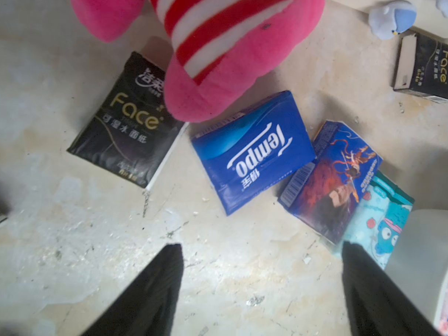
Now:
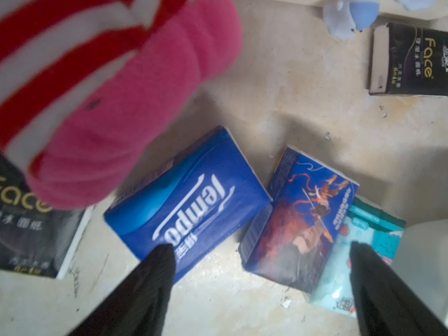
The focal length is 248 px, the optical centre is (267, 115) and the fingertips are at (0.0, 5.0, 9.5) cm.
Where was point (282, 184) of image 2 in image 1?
[325, 146]
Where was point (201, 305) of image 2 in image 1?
[240, 246]
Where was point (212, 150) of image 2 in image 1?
[278, 105]
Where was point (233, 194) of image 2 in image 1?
[290, 144]
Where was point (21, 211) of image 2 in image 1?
[134, 125]
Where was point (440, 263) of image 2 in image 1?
[440, 238]
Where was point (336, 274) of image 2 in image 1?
[357, 231]
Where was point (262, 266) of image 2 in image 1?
[302, 210]
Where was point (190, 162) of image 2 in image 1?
[261, 111]
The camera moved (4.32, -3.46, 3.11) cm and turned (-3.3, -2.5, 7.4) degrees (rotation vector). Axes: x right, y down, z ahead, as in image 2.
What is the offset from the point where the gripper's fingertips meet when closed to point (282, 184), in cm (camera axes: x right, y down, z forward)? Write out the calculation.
Same point in image 1: (325, 146)
Lens distortion: small
With the camera's turn undone = (325, 146) rotated by (3.3, 2.5, -7.4) degrees = (339, 123)
Shift in y = 123 - 184 = -61 px
Pixels from centre = 123 - 115 = 8 px
Depth = (focal length * move down - pixels from centre * move ahead) / shift = (248 * (-3.46) - 8 * 3.11) / (-61) = (-858.08 - 24.88) / (-61) = -882.96 / (-61) = 14.5 cm
Right of the camera ≈ 0.9 cm
Down from the camera ≈ 3.8 cm
Offset = (right, down, depth) - fingertips = (0.9, 3.8, 14.5) - (0.0, 5.0, 9.5) = (0.9, -1.2, 5.0) cm
Is that point where the fingertips would close? no
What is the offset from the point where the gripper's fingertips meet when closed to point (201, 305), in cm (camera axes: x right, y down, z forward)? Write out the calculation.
Same point in image 1: (240, 246)
Lens distortion: small
With the camera's turn undone = (240, 246) rotated by (3.3, 2.5, -7.4) degrees = (267, 230)
Shift in y = 230 - 305 = -75 px
Pixels from centre = 230 - 115 = 115 px
Depth = (focal length * move down - pixels from centre * move ahead) / shift = (248 * (-3.46) - 115 * 3.11) / (-75) = (-858.08 - 357.65) / (-75) = -1215.73 / (-75) = 16.2 cm
Right of the camera ≈ -4.3 cm
Down from the camera ≈ 11.6 cm
Offset = (right, down, depth) - fingertips = (-4.3, 11.6, 16.2) - (0.0, 5.0, 9.5) = (-4.3, 6.6, 6.7) cm
Is that point where the fingertips would close? no
